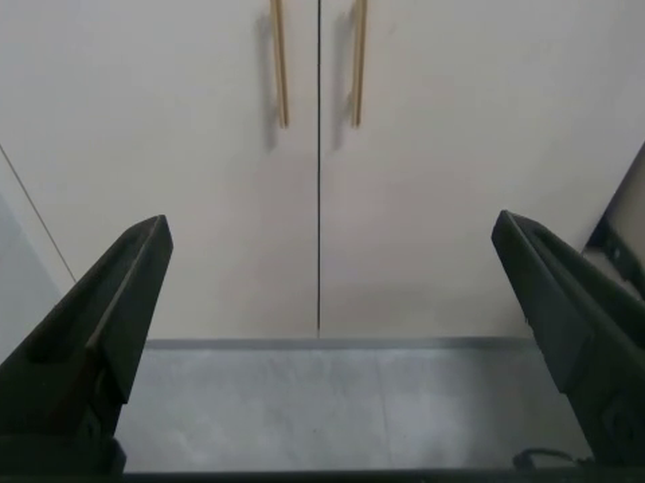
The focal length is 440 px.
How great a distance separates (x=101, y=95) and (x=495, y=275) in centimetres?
60.6

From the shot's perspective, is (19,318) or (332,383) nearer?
(19,318)

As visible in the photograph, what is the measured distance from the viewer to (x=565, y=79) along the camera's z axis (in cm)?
48.7

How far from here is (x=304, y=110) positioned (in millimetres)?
497

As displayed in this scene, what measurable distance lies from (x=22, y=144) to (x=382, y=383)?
2.331 ft

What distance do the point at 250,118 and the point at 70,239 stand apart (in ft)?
1.098

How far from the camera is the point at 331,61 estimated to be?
461mm

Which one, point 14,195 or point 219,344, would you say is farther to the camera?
point 219,344

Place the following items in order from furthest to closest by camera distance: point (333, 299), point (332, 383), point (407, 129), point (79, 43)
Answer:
point (332, 383)
point (333, 299)
point (407, 129)
point (79, 43)

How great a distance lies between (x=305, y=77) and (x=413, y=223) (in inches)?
10.19

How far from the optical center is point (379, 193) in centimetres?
58.4

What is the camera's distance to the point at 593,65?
18.80 inches

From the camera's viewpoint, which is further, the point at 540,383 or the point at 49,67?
the point at 540,383

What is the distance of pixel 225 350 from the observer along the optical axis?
2.916ft

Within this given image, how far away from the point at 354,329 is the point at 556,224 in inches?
14.49

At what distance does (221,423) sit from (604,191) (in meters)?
0.716

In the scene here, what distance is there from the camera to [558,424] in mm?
801

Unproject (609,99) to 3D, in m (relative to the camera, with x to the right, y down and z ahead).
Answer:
(0.324, -0.160, 0.506)

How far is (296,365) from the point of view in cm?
87.4

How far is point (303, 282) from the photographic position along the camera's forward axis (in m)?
0.698

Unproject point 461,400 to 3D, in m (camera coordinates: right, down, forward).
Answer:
(0.260, 0.301, 0.830)

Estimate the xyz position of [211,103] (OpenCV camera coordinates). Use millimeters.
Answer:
(-126, -155, 486)

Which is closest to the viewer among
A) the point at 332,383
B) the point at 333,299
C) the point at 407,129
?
the point at 407,129
